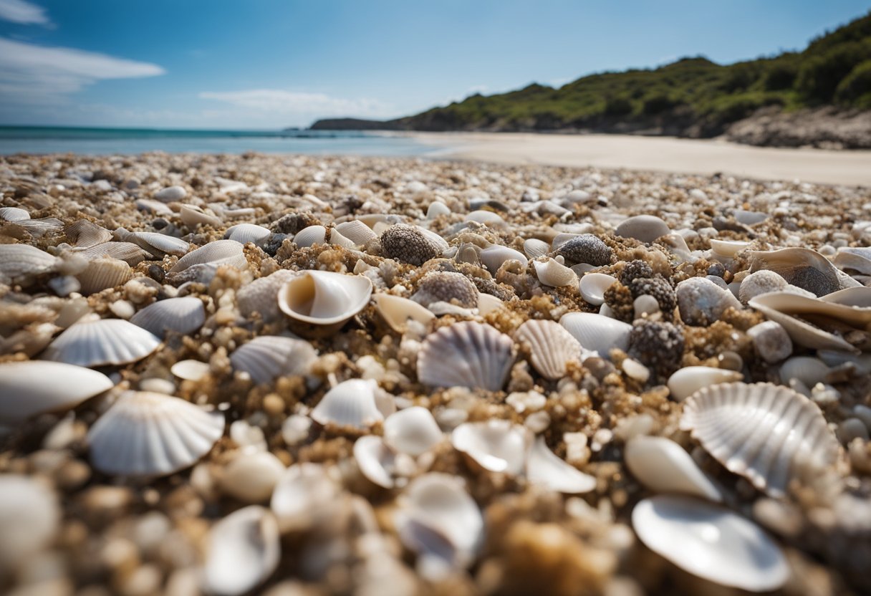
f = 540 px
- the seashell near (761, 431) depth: 14 centimetres
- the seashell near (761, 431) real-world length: 4 centimetres
